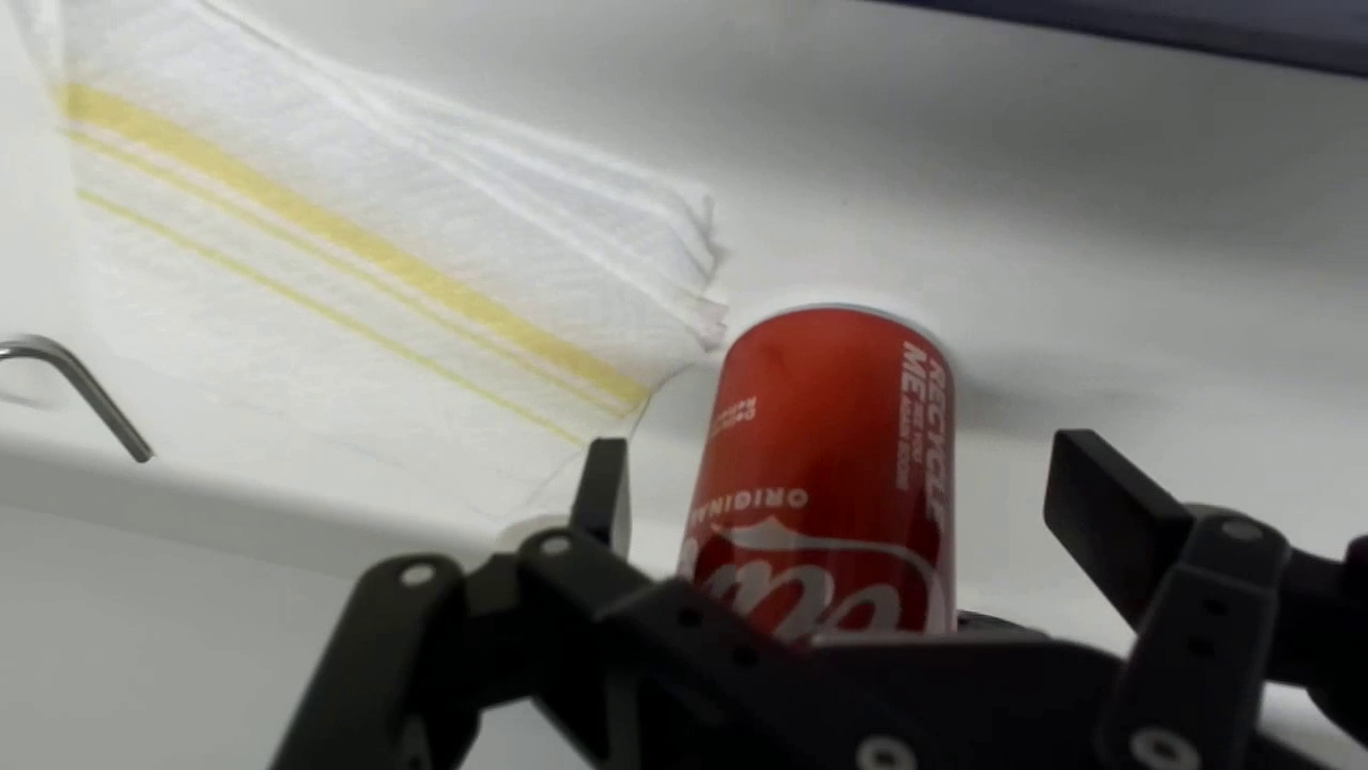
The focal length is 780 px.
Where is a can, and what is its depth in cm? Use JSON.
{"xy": [829, 427], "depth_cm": 15.6}
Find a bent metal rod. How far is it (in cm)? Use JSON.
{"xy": [92, 395], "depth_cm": 28.0}
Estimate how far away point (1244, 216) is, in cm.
14.1
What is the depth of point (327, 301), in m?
0.212
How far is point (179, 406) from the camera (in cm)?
28.0
